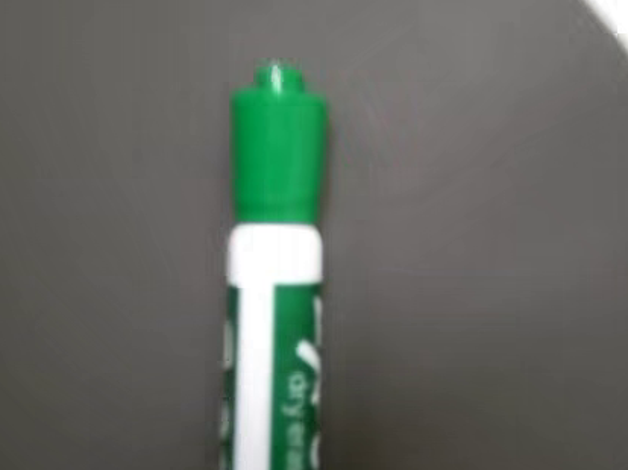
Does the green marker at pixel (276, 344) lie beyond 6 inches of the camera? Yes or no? No
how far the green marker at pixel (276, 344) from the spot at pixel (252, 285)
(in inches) 0.5 inches
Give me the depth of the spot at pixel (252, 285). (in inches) 4.1 inches
